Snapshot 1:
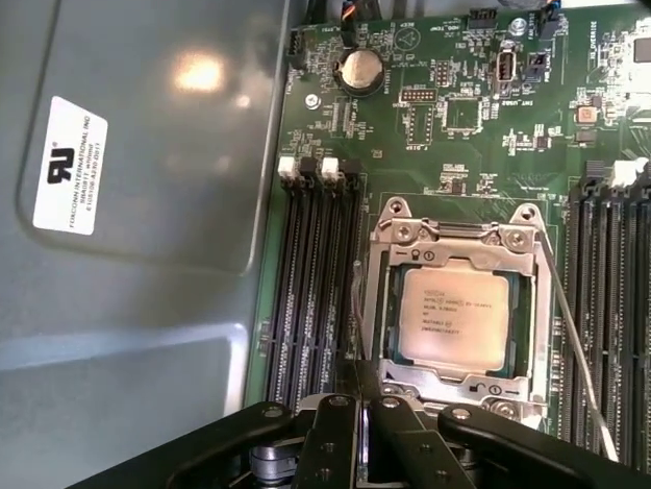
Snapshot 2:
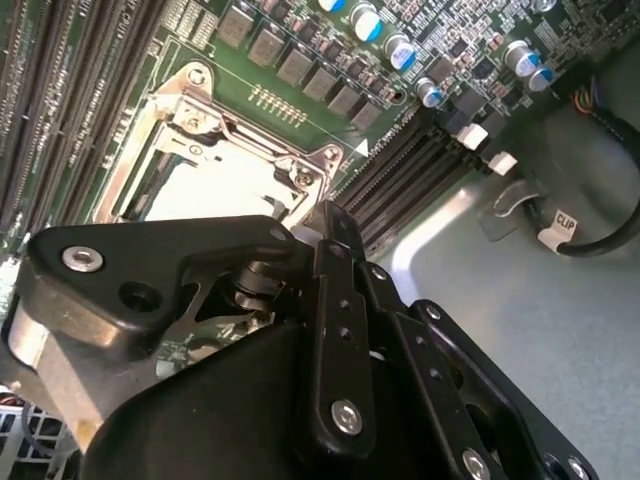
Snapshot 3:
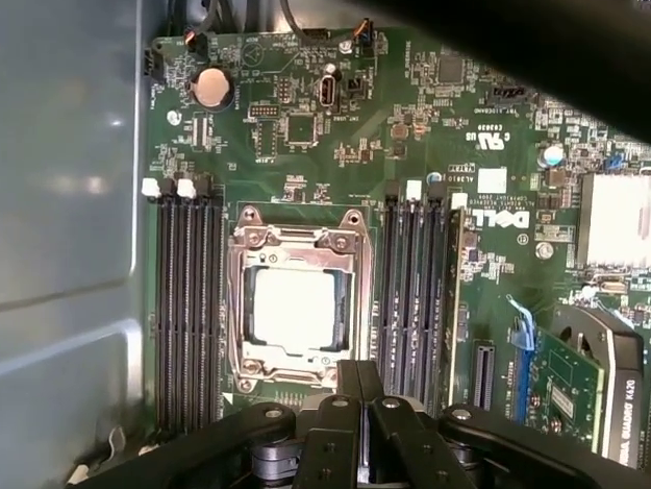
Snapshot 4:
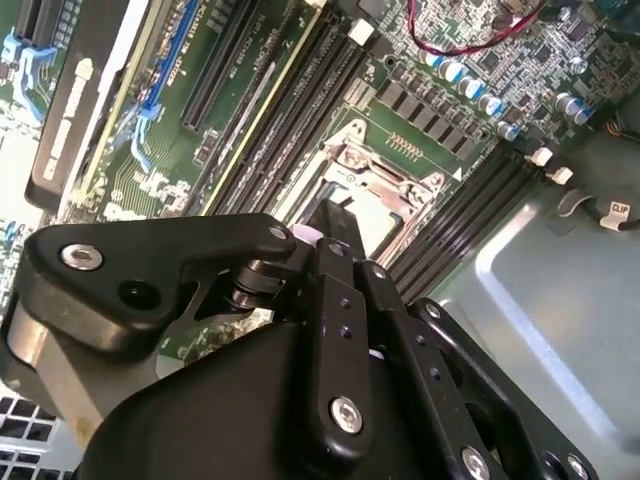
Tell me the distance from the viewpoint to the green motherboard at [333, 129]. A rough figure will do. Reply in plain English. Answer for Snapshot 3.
Around 21 cm.
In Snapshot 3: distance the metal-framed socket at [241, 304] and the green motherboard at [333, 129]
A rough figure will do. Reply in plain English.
Around 10 cm, point to point.
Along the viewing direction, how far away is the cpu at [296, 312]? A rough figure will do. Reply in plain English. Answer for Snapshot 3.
Its depth is about 21 cm.
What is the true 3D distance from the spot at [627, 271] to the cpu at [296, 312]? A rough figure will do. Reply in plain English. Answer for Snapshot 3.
Straight line: 16 cm.
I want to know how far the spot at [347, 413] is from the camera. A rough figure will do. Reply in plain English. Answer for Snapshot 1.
Looks like 11 cm.
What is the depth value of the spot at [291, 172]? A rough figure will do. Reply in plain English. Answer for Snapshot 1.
I'd estimate 18 cm.
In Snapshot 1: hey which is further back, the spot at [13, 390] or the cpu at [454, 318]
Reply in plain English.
It would be the cpu at [454, 318].
